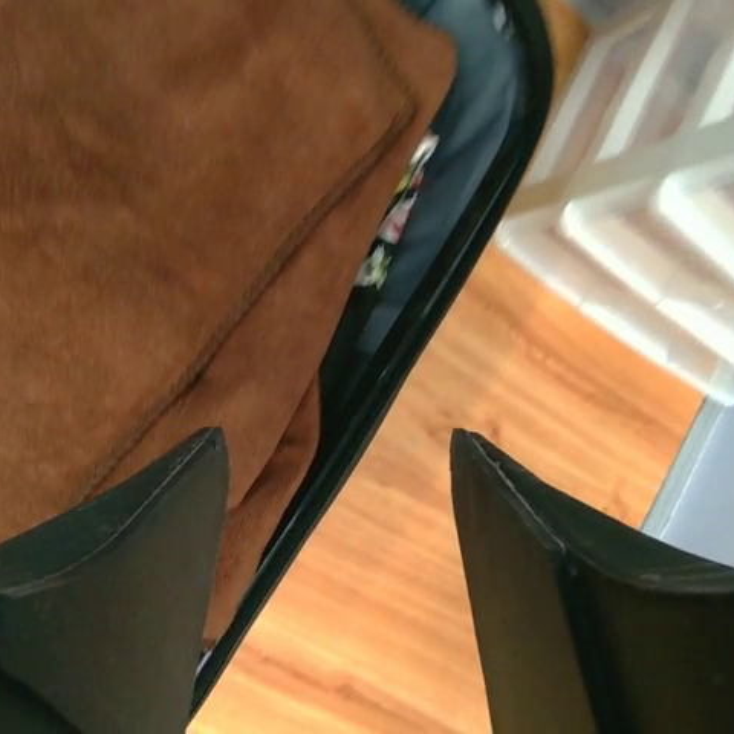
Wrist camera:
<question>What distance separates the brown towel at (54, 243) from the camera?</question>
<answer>~27.4 cm</answer>
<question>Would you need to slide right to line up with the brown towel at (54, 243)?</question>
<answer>No</answer>
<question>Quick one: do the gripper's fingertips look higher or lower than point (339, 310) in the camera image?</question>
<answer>Lower</answer>
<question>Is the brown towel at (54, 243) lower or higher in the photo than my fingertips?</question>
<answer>Higher</answer>
